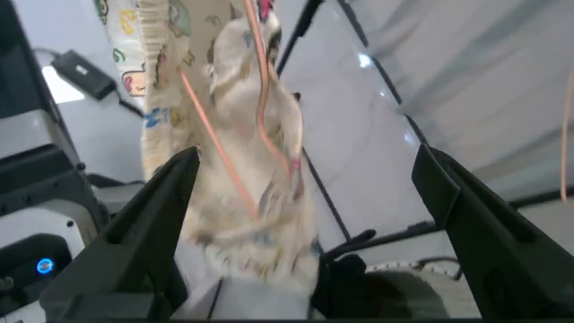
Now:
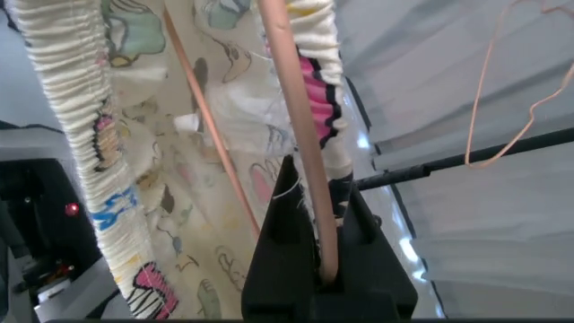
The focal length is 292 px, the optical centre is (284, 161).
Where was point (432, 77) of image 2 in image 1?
[504, 107]
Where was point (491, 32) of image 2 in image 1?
[569, 53]
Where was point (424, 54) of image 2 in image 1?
[491, 84]
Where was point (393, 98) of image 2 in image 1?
[460, 132]
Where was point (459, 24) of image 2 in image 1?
[528, 50]
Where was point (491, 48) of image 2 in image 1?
[572, 70]
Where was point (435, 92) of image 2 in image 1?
[509, 122]
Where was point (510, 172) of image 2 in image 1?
out of view
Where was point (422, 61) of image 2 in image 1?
[490, 91]
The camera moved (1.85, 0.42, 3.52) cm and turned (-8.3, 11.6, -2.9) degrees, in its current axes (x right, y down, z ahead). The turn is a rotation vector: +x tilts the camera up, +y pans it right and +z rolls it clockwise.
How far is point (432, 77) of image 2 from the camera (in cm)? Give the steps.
In image 1: (504, 107)
Lens distortion: small
Corrected for the turn = (504, 107) rotated by (8.3, -11.6, 2.9) degrees = (431, 80)
Parallax in y = 80 - 77 = 3 px, too small to triangulate
Estimated depth ≈ 132.4 cm
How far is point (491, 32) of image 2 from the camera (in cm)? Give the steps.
In image 1: (569, 53)
Lens distortion: too large to triangulate
Estimated depth ≈ 110.0 cm
